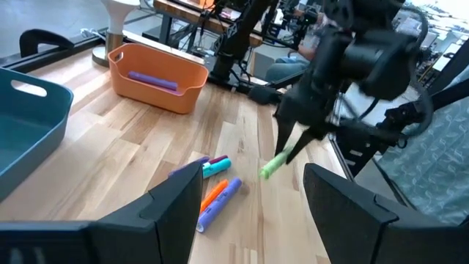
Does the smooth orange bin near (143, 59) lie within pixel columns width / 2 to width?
No.
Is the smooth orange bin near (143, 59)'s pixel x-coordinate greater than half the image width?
No.
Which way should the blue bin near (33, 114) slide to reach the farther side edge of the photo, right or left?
Right.
